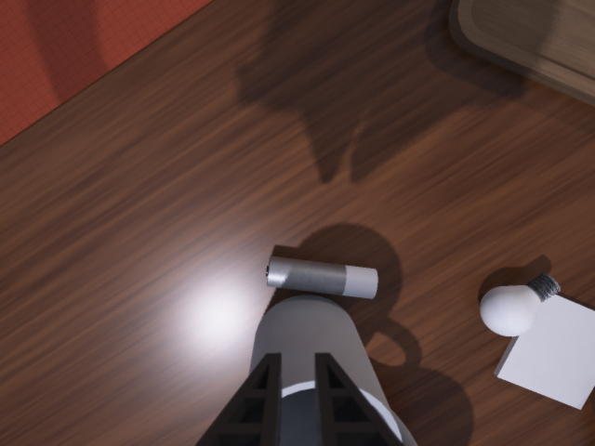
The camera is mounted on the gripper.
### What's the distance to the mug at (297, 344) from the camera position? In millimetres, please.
It's about 180mm away.

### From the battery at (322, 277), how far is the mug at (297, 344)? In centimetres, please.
It's about 5.2cm.

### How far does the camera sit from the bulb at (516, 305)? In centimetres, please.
That's 22.0cm.

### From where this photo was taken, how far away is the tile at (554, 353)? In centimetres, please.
It's 25.1cm away.

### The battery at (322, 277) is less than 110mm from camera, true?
No

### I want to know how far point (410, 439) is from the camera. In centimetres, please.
That's 20.9cm.

